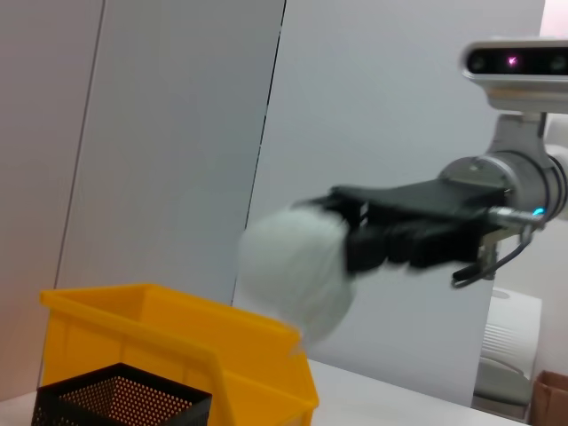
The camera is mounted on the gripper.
- Which is closer to the camera if you compare the spot at [103, 237] and the spot at [358, 66]?
[a] the spot at [103, 237]
[b] the spot at [358, 66]
- [a] the spot at [103, 237]
- How much distance separates the camera from the spot at [169, 142]?
[a] 1437 mm
[b] 676 mm
- [b] 676 mm
- Depth reading at the spot at [485, 390]?
[a] 1111 mm
[b] 5150 mm
[c] 2392 mm
- [c] 2392 mm
- Estimate depth: the spot at [161, 47].
[a] 633 mm
[b] 414 mm
- [a] 633 mm
- Camera-to-spot at [120, 376] range?
[a] 1630 mm
[b] 351 mm
[c] 756 mm
- [b] 351 mm
